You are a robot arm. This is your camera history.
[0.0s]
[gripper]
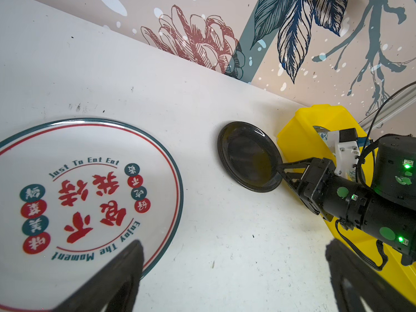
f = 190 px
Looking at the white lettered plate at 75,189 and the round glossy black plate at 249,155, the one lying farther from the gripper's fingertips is the round glossy black plate.
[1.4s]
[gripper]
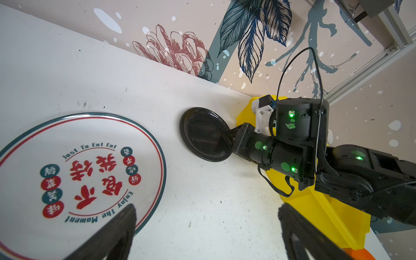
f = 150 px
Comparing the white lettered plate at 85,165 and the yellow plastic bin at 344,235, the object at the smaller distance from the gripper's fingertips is the white lettered plate.
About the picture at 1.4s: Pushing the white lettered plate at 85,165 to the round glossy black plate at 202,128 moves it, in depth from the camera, farther
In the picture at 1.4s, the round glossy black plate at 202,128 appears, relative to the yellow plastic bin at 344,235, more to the left.
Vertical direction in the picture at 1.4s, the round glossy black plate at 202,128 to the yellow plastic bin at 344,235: down.
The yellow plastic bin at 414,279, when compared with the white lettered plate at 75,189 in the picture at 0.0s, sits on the right.
